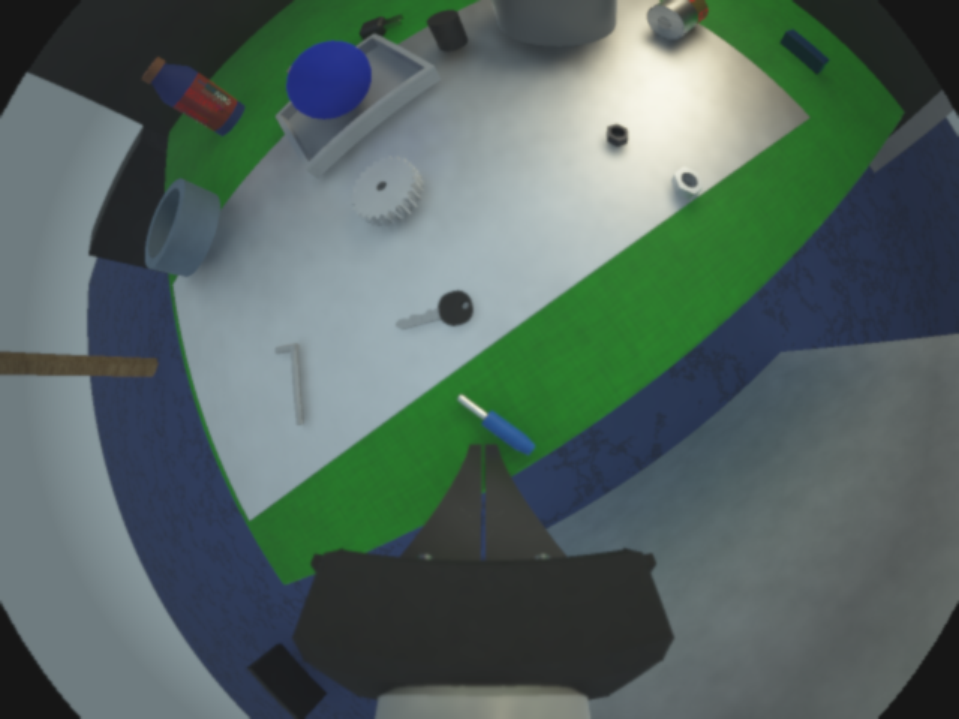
the nut near (691, 180) or the tray near (382, 83) nearest fingertips = nut
the cap near (448, 30) lateral displacement from the jaws (inches; count right as positive) = -1.0
delta to the nut near (618, 131) (gripper frame) (inches; count right and down and forward as positive) = [+3.2, -6.9, +2.4]
fingertip-to-ball near (328, 80) lateral offset (inches; use signs: + is right) = -4.1
tool tip to the key near (444, 312) (inches) = 3.0
the hex key near (295, 378) vs the plug near (501, 427) gripper proximity = plug
left-right and up-down from the gripper axis to point (693, 176) (inches; count right and down as positive) = [+4.6, -5.8]
